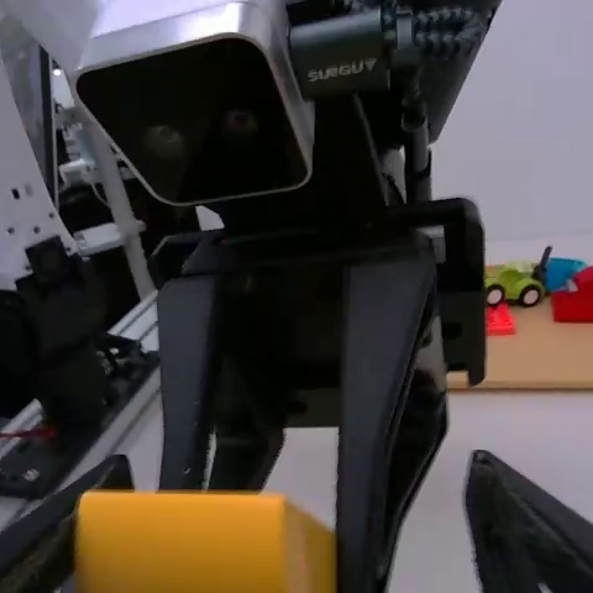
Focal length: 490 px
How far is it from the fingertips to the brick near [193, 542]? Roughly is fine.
3cm
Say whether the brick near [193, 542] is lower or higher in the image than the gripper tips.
lower
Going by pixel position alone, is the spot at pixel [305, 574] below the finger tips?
yes
